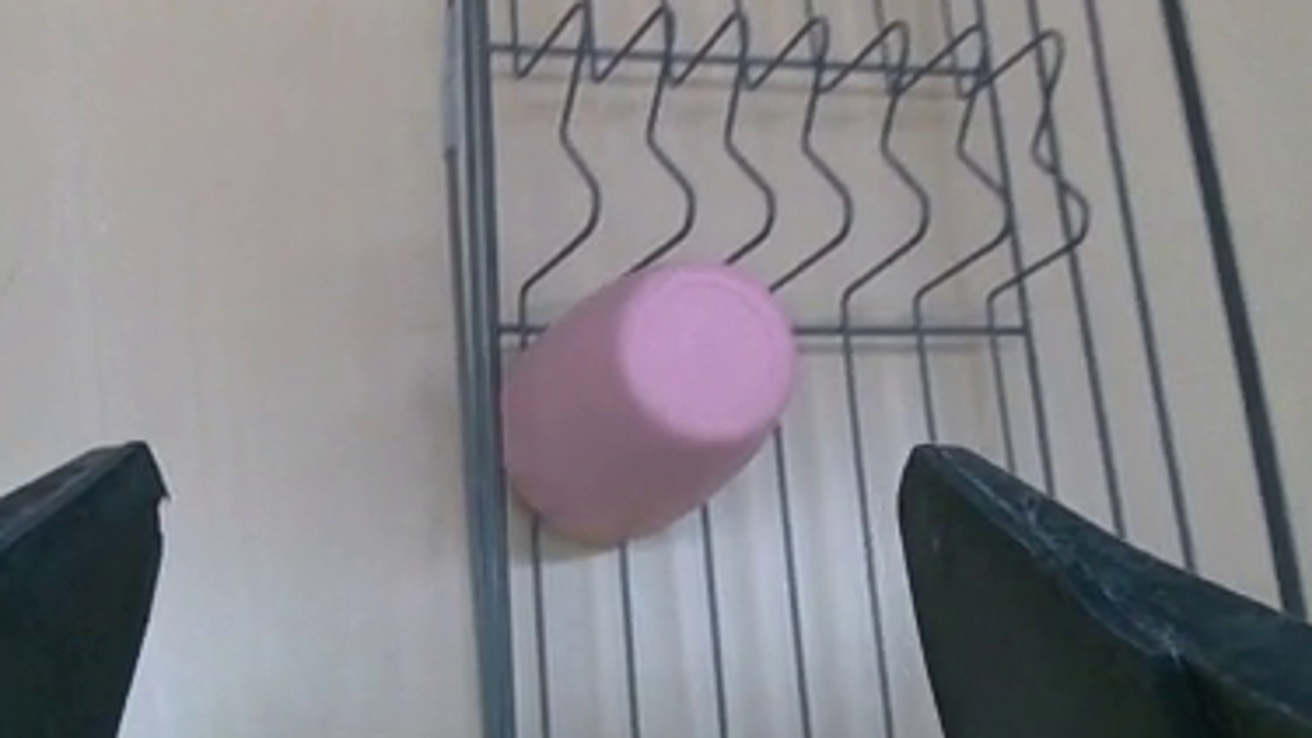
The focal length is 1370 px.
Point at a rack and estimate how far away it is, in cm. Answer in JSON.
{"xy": [470, 162], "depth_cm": 50.1}
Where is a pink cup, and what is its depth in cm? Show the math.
Position in the image: (649, 400)
Opposite edges: (563, 316), (728, 482)
Apparent span = √((728 − 563)² + (482 − 316)²) = 234 px
Actual span ≈ 6.6 cm
Distance from the camera = focal length × actual span / apparent span = 1370 × 6.6 / 234 = 38.6 cm
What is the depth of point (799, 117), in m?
0.547
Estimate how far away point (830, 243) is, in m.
0.530
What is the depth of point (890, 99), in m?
0.556
